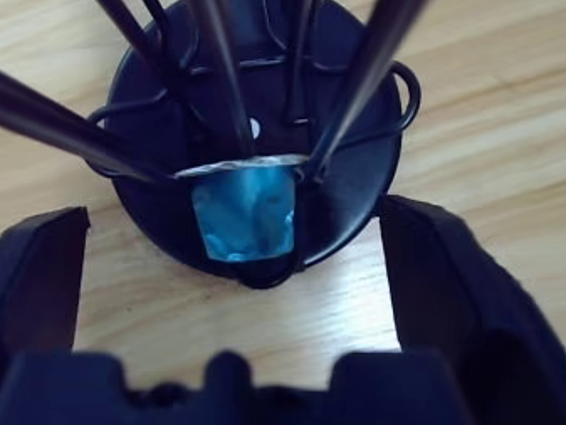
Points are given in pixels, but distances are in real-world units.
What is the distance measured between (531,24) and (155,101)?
140mm

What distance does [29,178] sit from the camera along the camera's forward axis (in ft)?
0.627

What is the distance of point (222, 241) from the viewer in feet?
0.416

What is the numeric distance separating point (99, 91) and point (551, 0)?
0.563 ft

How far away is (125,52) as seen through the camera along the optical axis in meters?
0.187

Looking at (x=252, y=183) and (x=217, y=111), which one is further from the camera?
(x=217, y=111)

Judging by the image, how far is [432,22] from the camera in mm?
195

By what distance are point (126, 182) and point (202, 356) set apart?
0.074 m

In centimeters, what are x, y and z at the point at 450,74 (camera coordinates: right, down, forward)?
(6.1, -5.1, 19.5)

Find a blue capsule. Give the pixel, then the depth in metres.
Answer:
(244, 217), 0.122 metres

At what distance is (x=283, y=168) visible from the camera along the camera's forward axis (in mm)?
123

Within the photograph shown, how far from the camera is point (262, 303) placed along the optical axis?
0.630 feet

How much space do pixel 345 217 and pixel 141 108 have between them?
8.5 centimetres

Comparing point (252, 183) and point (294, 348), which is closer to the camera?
point (252, 183)

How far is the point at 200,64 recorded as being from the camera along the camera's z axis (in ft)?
0.597

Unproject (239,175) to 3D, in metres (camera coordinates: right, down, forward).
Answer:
(-0.010, -0.009, 0.119)

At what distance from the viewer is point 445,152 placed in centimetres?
19.4

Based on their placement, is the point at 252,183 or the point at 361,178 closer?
the point at 252,183
